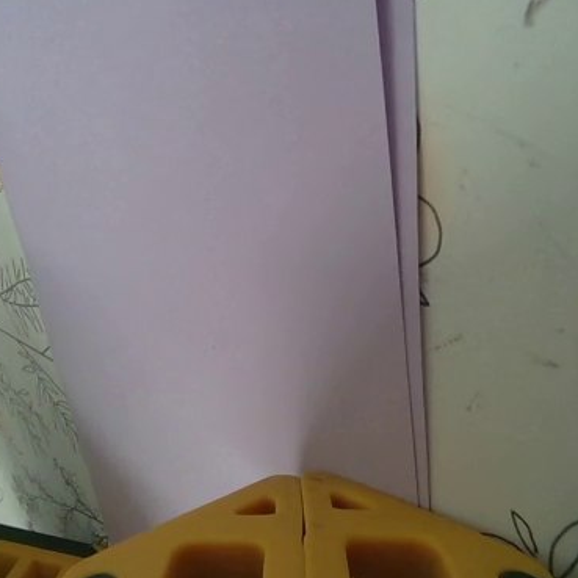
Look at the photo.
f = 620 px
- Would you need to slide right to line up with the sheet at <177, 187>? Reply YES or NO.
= NO
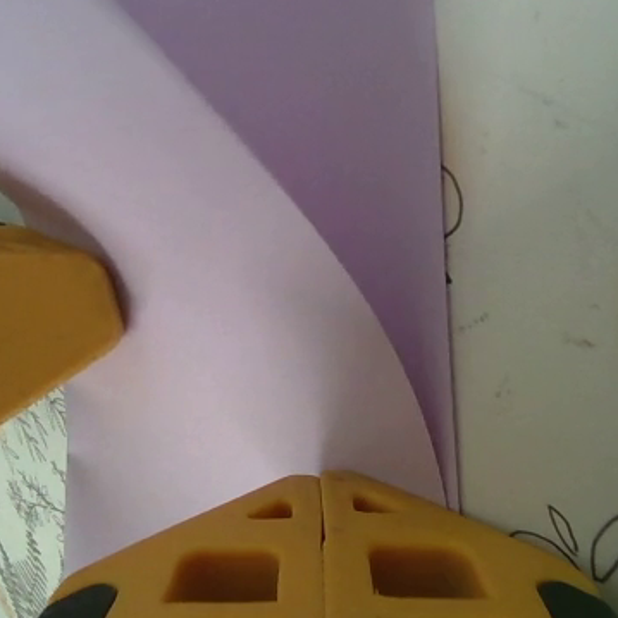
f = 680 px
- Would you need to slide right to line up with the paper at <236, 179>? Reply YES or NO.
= NO
